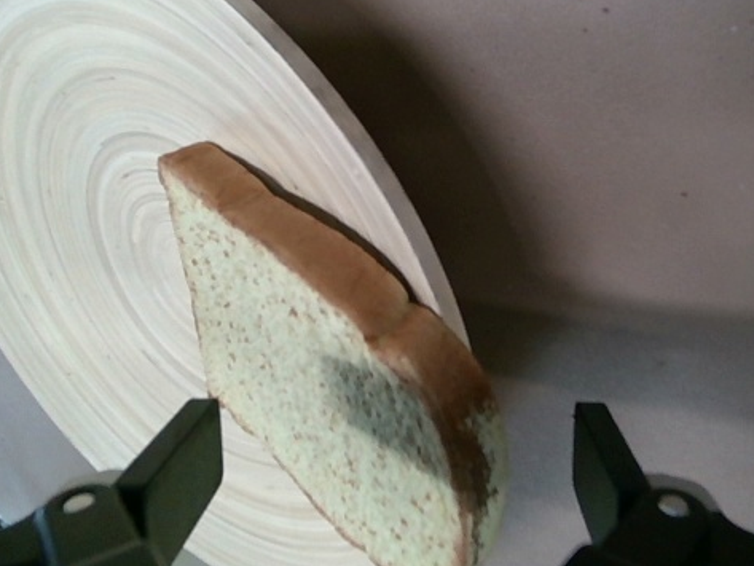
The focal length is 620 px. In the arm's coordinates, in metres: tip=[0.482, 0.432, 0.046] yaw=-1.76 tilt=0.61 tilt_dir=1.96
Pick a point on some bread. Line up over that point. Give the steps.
Bread: at (361, 389)
Spot straight below the gripper: (403, 416)
Gap right in the picture ~ -0.009 m
Gap up in the picture ~ 0.010 m
Picture right, in the arm's axes = (cos(yaw), sin(yaw)) = (cos(-1.76), sin(-1.76)) = (-0.188, -0.982)
Picture up, in the arm's axes = (-sin(yaw), cos(yaw)) = (0.982, -0.188)
Move = gap right * picture right + gap up * picture up = -0.009 * (-0.188, -0.982) + 0.010 * (0.982, -0.188) = (0.012, 0.007) m
Goal = tip + move = (0.482, 0.432) + (0.012, 0.007) = (0.494, 0.439) m
Distance to move = sqrt(0.012**2 + 0.007**2) = 0.014 m
Lined up before moving (within 0.02 m)? 0.014 < 0.02, so yes
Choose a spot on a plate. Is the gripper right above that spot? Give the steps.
Plate: at (91, 50)
Spot straight below the gripper: (403, 416)
Gap right in the picture ~ -0.144 m
Gap up in the picture ~ 0.078 m
Picture right, in the arm's axes = (cos(yaw), sin(yaw)) = (cos(-1.76), sin(-1.76)) = (-0.188, -0.982)
Picture up, in the arm's axes = (-sin(yaw), cos(yaw)) = (0.982, -0.188)
Move = gap right * picture right + gap up * picture up = -0.144 * (-0.188, -0.982) + 0.078 * (0.982, -0.188) = (0.104, 0.127) m
Goal = tip + move = (0.482, 0.432) + (0.104, 0.127) = (0.586, 0.559) m
Distance to move = sqrt(0.104**2 + 0.127**2) = 0.164 m
Lined up (within 0.02 m)? 0.164 >= 0.02, so no
